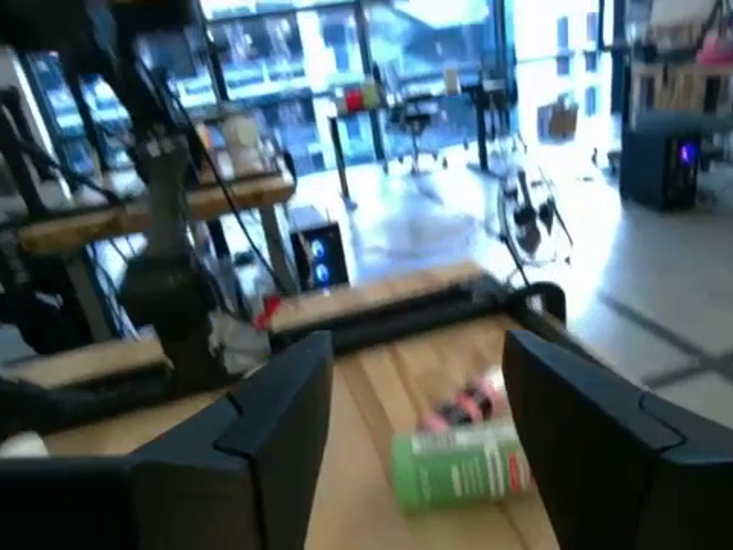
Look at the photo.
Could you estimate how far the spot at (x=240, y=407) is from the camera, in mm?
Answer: about 71 mm
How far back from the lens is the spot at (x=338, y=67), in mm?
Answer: about 4332 mm
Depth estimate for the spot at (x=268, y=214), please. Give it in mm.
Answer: about 1548 mm
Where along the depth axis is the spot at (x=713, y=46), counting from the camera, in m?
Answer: about 2.754 m
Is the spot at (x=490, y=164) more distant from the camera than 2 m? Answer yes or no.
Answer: yes
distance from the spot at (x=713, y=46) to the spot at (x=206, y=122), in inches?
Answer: about 111.3 in
